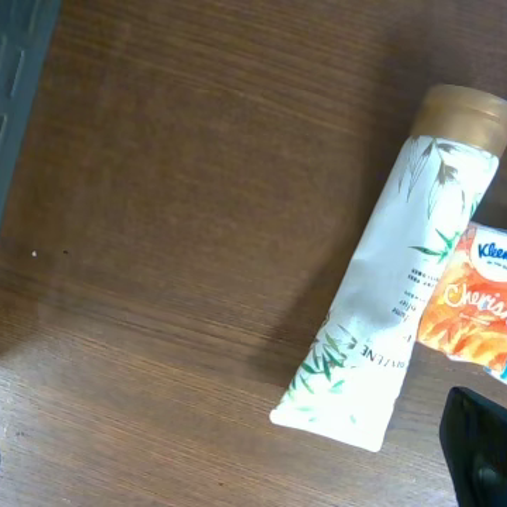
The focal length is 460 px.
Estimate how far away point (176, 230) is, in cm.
29.6
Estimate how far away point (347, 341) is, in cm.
25.8
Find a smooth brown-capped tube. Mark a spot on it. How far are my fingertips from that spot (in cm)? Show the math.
Where the fingertips would meet: at (214, 416), depth ≈ 9.5 cm
Smooth brown-capped tube: at (466, 114), depth ≈ 23.1 cm
Forward = object depth - fingertip depth = 23.1 - 9.5 = 13.6 cm
Right of the fingertips ≈ 12.7 cm
Down from the fingertips ≈ -10.5 cm
Total distance = √(forward² + right² + down²) = √(13.6² + 12.7² + (-10.5)²) = 21.4 cm
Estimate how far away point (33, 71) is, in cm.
28.5
